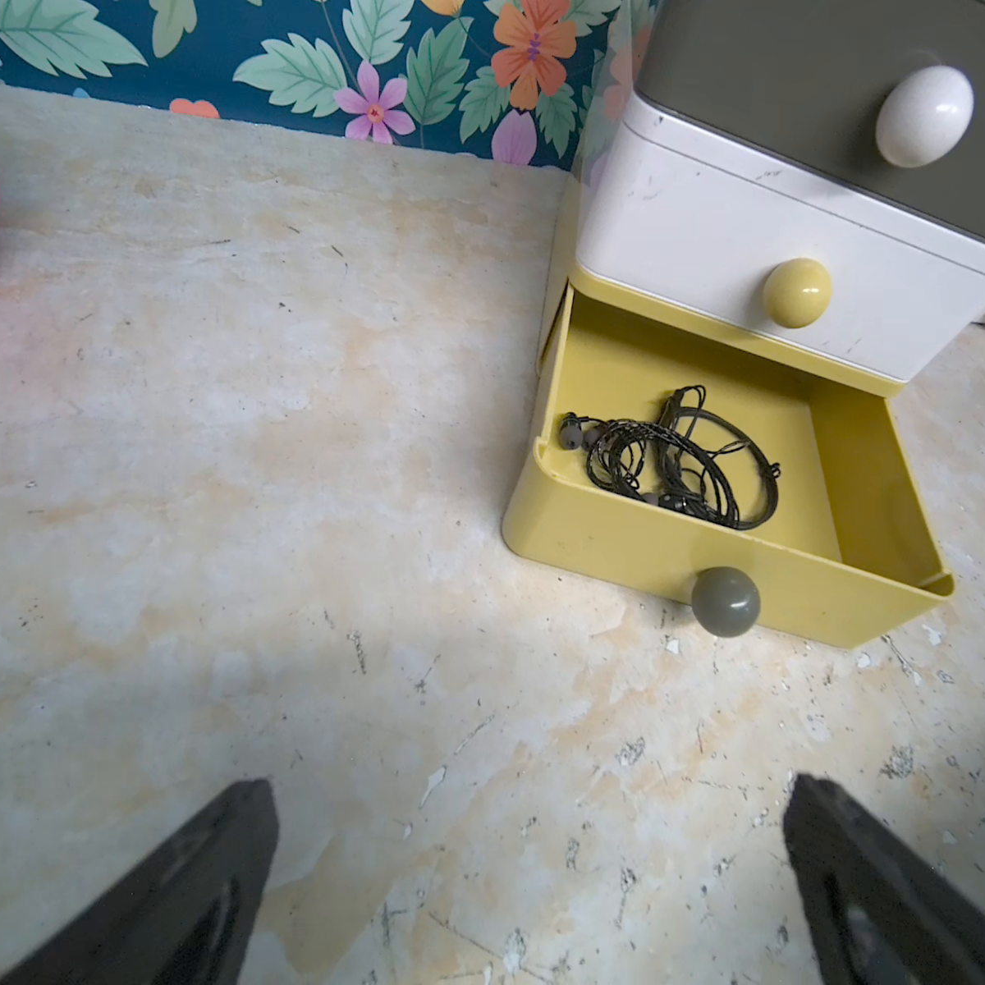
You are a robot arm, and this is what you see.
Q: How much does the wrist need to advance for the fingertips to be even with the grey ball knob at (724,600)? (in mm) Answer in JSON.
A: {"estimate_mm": 127}
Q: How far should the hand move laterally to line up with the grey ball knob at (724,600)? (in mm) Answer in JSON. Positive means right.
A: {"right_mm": 77}
